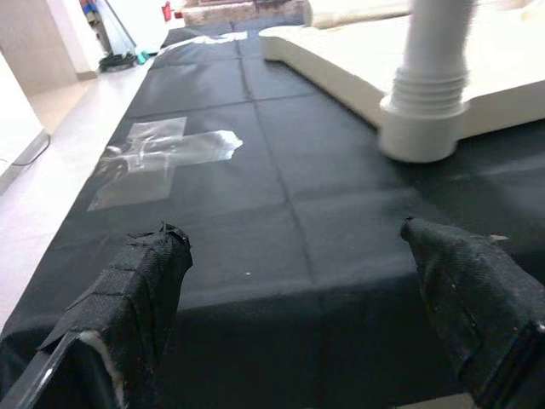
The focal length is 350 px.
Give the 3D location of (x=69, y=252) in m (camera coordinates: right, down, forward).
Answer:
(-0.130, 0.029, 0.220)

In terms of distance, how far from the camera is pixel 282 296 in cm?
18.7

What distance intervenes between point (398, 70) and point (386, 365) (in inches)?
7.67

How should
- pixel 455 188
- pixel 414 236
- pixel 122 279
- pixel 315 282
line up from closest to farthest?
pixel 122 279
pixel 414 236
pixel 315 282
pixel 455 188

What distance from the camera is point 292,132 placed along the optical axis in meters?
0.335

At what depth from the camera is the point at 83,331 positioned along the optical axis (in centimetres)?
5.9

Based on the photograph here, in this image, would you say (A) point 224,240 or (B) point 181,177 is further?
(B) point 181,177

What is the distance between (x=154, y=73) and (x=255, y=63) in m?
0.160

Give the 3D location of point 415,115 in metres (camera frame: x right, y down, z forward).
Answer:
(0.101, -0.064, 0.244)

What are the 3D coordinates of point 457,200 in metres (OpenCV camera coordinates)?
(0.118, -0.004, 0.222)

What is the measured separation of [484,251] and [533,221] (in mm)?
166

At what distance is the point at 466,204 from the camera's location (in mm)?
219

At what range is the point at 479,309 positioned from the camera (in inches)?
2.78

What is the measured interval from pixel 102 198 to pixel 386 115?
228 mm

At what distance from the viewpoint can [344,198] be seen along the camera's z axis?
0.242 metres

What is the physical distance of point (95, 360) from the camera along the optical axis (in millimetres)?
60

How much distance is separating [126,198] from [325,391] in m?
0.194

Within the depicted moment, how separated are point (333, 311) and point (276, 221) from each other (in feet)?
0.228

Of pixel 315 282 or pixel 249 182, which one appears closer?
pixel 315 282

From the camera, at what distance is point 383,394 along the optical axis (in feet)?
0.687

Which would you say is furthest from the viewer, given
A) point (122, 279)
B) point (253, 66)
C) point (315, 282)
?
point (253, 66)

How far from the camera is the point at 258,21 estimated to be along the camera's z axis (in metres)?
0.827

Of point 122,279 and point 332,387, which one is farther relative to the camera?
point 332,387
